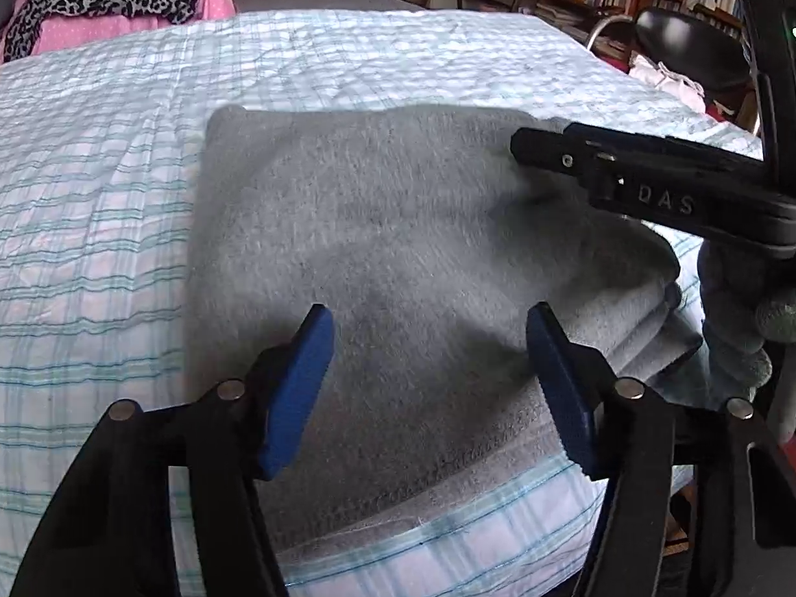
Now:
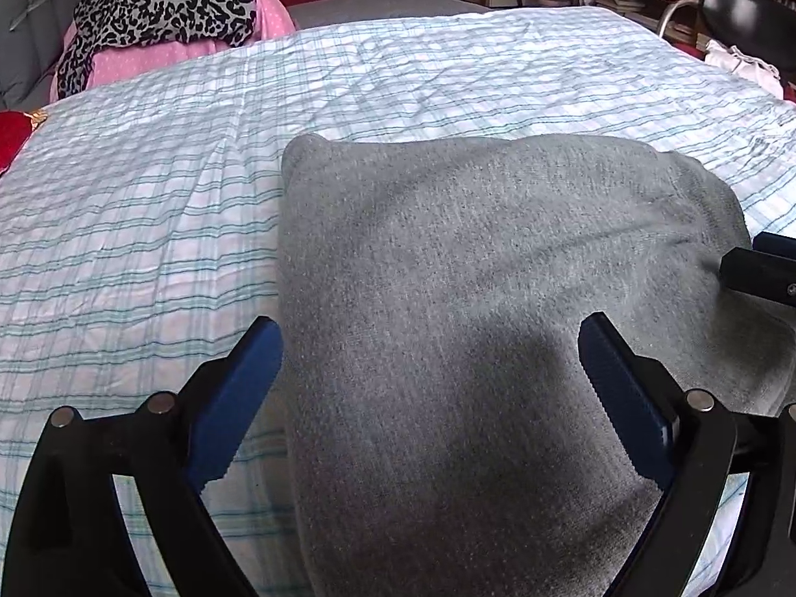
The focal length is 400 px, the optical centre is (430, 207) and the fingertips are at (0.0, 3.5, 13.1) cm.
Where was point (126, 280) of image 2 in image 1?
[61, 226]
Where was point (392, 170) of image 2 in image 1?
[298, 133]
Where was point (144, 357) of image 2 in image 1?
[72, 291]
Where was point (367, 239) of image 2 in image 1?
[267, 190]
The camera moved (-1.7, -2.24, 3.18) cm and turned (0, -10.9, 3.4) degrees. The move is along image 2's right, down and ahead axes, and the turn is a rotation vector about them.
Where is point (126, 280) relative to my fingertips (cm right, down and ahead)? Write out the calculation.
Same point in image 1: (61, 226)
Lens distortion: too large to triangulate
Depth: about 21.8 cm
Right of the camera: about -21.3 cm
Down from the camera: about 5.2 cm
From the fingertips = (right, down, depth) - fingertips = (-21.3, 5.2, 21.8) - (0.0, 3.5, 13.1) = (-21.3, 1.7, 8.7) cm
Is that point where the fingertips would close? no
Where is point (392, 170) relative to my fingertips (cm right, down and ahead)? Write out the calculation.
Same point in image 1: (298, 133)
Lens distortion: too large to triangulate
Depth: about 20.3 cm
Right of the camera = (x - centre x) * depth / focal length = (392 - 430) * 20.3 / 400 = -1.9 cm
Down from the camera = (y - centre y) * depth / focal length = (170 - 207) * 20.3 / 400 = -1.9 cm
From the fingertips = (right, down, depth) - fingertips = (-1.9, -1.9, 20.3) - (0.0, 3.5, 13.1) = (-1.9, -5.4, 7.2) cm
Is that point where the fingertips would close? no
